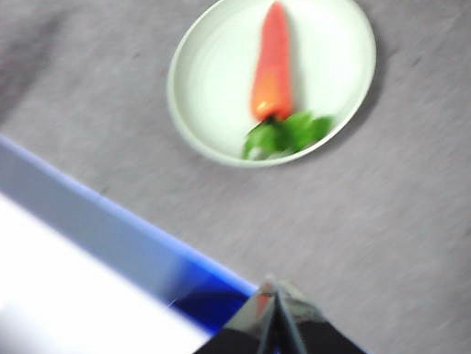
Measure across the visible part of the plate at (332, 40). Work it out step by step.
Physical size ~ 20.1 cm
Edge pixels: (167, 78), (372, 78)
Apparent size = 372 - 167 = 205 px
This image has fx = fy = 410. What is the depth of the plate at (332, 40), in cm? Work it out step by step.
Depth = focal length * physical size / apparent size = 410 * 20.1 / 205 = 40.2 cm
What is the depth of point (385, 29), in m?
0.406
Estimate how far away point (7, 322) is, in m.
0.389
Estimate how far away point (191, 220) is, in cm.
39.1
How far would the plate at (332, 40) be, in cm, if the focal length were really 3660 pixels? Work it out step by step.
Depth = focal length * physical size / apparent size = 3660 * 20.1 / 205 = 358.9 cm
